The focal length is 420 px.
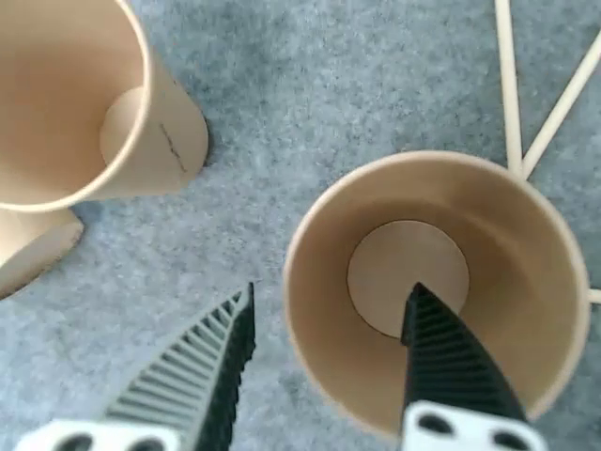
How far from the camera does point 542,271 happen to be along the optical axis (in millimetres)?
120

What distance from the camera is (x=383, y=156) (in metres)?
0.191

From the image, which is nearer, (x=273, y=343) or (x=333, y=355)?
(x=333, y=355)

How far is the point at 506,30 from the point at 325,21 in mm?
78

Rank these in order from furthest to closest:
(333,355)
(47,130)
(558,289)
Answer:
1. (47,130)
2. (333,355)
3. (558,289)

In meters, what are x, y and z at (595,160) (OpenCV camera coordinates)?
(0.129, -0.029, 0.184)

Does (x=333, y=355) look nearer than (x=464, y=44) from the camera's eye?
Yes

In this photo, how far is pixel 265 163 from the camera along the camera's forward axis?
196 millimetres

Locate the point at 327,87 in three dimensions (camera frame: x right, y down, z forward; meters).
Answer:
(0.013, -0.063, 0.192)

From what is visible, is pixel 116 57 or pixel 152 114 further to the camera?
pixel 116 57

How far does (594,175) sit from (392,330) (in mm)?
111

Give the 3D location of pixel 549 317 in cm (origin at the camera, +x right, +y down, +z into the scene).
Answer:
(6.8, 2.4, 11.6)

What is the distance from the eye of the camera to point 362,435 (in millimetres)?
199

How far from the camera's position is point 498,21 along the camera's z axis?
7.24 inches

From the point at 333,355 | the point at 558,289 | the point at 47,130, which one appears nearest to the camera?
the point at 558,289

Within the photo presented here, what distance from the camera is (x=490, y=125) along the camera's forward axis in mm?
187

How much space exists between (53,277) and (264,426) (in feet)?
0.412

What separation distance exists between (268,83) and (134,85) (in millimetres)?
63

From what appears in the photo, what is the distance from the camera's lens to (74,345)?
21.0 centimetres

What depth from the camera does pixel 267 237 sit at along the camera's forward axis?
0.198 metres

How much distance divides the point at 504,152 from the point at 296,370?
137 millimetres

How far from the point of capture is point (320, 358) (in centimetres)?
13.0

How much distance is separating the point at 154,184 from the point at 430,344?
116mm
